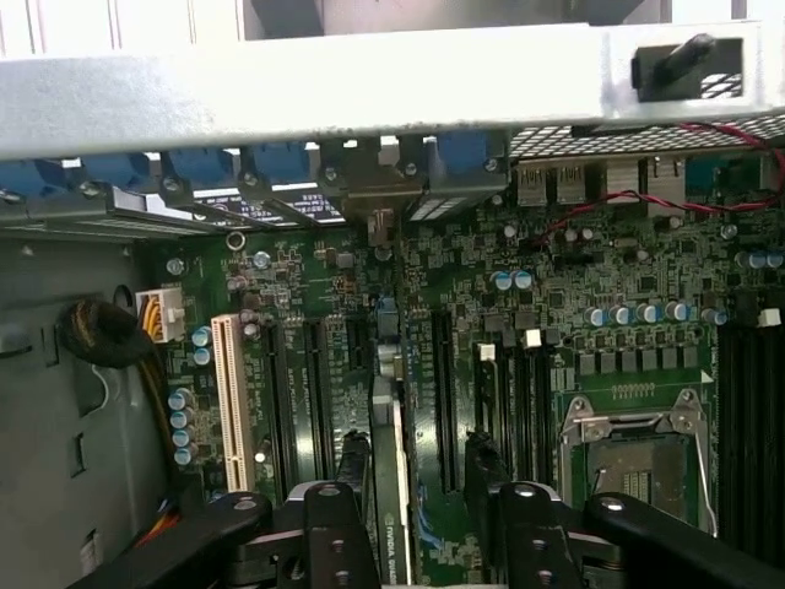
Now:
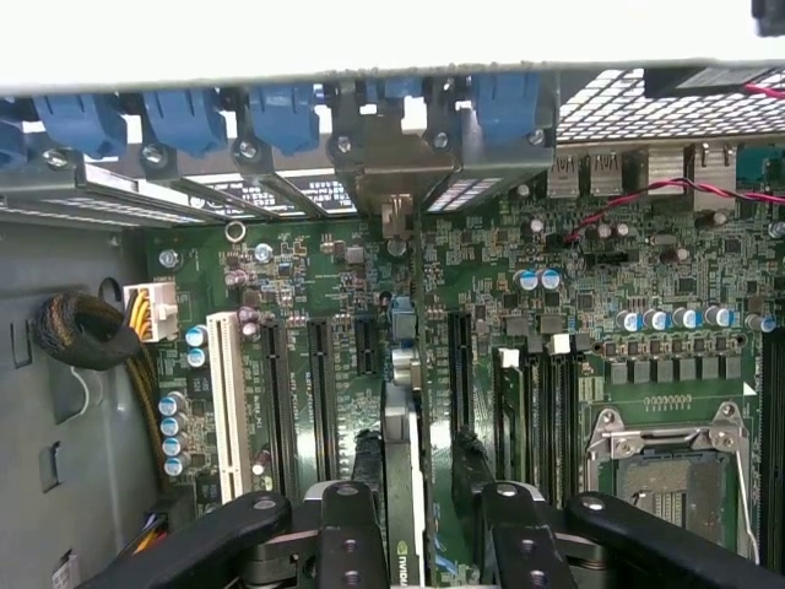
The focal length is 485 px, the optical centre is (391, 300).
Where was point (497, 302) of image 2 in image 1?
[476, 301]
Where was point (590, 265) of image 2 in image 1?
[559, 266]
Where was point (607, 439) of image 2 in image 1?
[578, 425]
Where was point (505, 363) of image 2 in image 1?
[483, 357]
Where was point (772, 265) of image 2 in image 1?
[724, 264]
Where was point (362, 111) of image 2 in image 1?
[345, 145]
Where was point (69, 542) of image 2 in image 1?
[93, 523]
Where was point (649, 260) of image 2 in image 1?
[613, 261]
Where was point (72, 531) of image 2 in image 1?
[96, 513]
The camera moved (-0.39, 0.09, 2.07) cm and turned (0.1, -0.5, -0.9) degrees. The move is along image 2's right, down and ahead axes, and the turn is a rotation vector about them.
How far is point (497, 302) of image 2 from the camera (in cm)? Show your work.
Same point in image 1: (476, 301)
Lens distortion: small
Corrected for the turn = (476, 301) rotated by (-0.1, 0.5, 0.9) degrees = (480, 303)
Shift in x = 480 - 497 = -17 px
Pixels from centre = 480 - 391 = 89 px
Depth = (focal length * move right - pixels from centre * move ahead) / shift = (485 * (-0.39) - 89 * 2.07) / (-17) = (-189.15 - 184.23) / (-17) = -373.38 / (-17) = 22.0 cm
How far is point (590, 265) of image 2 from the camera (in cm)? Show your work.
Same point in image 1: (559, 266)
Lens distortion: small
Corrected for the turn = (559, 266) rotated by (-0.1, 0.5, 0.9) degrees = (564, 269)
Shift in x = 564 - 590 = -26 px
Pixels from centre = 564 - 391 = 173 px
Depth = (focal length * move right - pixels from centre * move ahead) / shift = (485 * (-0.39) - 173 * 2.07) / (-26) = (-189.15 - 358.11) / (-26) = -547.26 / (-26) = 21.0 cm
